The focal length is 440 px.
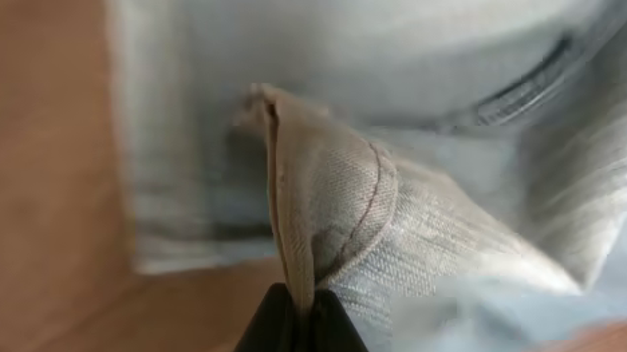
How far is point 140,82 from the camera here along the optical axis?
213mm

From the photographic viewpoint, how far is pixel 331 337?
0.231 feet

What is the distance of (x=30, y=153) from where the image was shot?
21.7 centimetres

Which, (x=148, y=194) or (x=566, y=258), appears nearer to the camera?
(x=148, y=194)

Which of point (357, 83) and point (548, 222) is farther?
point (548, 222)

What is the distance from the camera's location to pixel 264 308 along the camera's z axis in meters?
0.082

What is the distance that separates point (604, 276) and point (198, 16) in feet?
0.864

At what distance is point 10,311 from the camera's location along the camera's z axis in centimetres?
23.4

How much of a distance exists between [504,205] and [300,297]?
7.84 inches

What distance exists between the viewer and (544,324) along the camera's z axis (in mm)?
253

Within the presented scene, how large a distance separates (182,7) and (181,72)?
3.2 centimetres

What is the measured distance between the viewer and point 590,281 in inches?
9.85

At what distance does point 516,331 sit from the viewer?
253mm

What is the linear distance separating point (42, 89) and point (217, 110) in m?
0.087

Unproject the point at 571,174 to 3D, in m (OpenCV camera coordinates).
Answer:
(0.146, -0.001, 0.246)

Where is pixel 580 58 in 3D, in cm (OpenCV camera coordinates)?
(14.6, -6.4, 23.4)

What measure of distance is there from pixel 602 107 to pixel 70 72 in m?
0.281

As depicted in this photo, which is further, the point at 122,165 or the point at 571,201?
the point at 571,201

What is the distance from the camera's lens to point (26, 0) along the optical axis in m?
0.201

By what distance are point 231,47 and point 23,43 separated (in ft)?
0.330

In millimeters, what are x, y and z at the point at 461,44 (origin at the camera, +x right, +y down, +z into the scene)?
(79, -70, 229)
